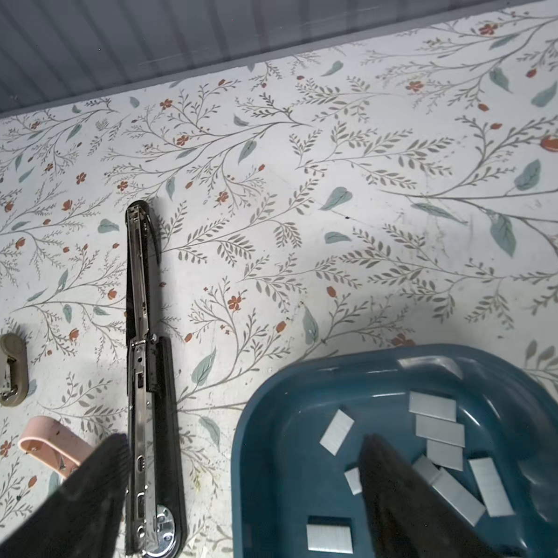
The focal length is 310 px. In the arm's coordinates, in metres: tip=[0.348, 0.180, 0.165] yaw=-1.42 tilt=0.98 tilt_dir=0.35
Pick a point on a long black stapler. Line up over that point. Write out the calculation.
Long black stapler: at (148, 378)
Where the gripper would land: (301, 447)
Offset right in the picture ≈ -0.116 m
Offset up in the picture ≈ 0.047 m
Picture right, in the arm's axes = (cos(yaw), sin(yaw)) = (cos(-1.42), sin(-1.42)) = (0.150, -0.989)
Picture up, in the arm's axes = (-sin(yaw), cos(yaw)) = (0.989, 0.150)
Move = offset right × picture right + offset up × picture up = -0.116 × (0.150, -0.989) + 0.047 × (0.989, 0.150) = (0.029, 0.122) m
Goal = tip + move = (0.348, 0.180) + (0.029, 0.122) = (0.377, 0.302) m
Distance to move = √(0.029² + 0.122²) = 0.125 m
Lined up before moving (within 0.02 m)? 0.125 ≥ 0.02, so no
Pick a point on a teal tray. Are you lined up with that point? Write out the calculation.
Teal tray: at (279, 484)
Where the gripper would land: (301, 447)
Offset right in the picture ≈ -0.016 m
Offset up in the picture ≈ -0.021 m
Picture right, in the arm's axes = (cos(yaw), sin(yaw)) = (cos(-1.42), sin(-1.42)) = (0.150, -0.989)
Picture up, in the arm's axes = (-sin(yaw), cos(yaw)) = (0.989, 0.150)
Move = offset right × picture right + offset up × picture up = -0.016 × (0.150, -0.989) + (-0.021) × (0.989, 0.150) = (-0.023, 0.013) m
Goal = tip + move = (0.348, 0.180) + (-0.023, 0.013) = (0.325, 0.193) m
Distance to move = √((-0.023)² + 0.013²) = 0.026 m
Lined up (within 0.02 m)? 0.026 ≥ 0.02, so no
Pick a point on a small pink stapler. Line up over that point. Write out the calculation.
Small pink stapler: at (46, 443)
Where the gripper would land: (301, 447)
Offset right in the picture ≈ -0.175 m
Offset up in the picture ≈ 0.003 m
Picture right, in the arm's axes = (cos(yaw), sin(yaw)) = (cos(-1.42), sin(-1.42)) = (0.150, -0.989)
Picture up, in the arm's axes = (-sin(yaw), cos(yaw)) = (0.989, 0.150)
Move = offset right × picture right + offset up × picture up = -0.175 × (0.150, -0.989) + 0.003 × (0.989, 0.150) = (-0.023, 0.174) m
Goal = tip + move = (0.348, 0.180) + (-0.023, 0.174) = (0.325, 0.354) m
Distance to move = √((-0.023)² + 0.174²) = 0.176 m
Lined up before moving (within 0.02 m)? 0.176 ≥ 0.02, so no
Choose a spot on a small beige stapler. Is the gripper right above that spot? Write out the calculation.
Small beige stapler: at (1, 371)
Where the gripper would land: (301, 447)
Offset right in the picture ≈ -0.275 m
Offset up in the picture ≈ 0.061 m
Picture right, in the arm's axes = (cos(yaw), sin(yaw)) = (cos(-1.42), sin(-1.42)) = (0.150, -0.989)
Picture up, in the arm's axes = (-sin(yaw), cos(yaw)) = (0.989, 0.150)
Move = offset right × picture right + offset up × picture up = -0.275 × (0.150, -0.989) + 0.061 × (0.989, 0.150) = (0.019, 0.281) m
Goal = tip + move = (0.348, 0.180) + (0.019, 0.281) = (0.367, 0.461) m
Distance to move = √(0.019² + 0.281²) = 0.282 m
Lined up (within 0.02 m)? 0.282 ≥ 0.02, so no
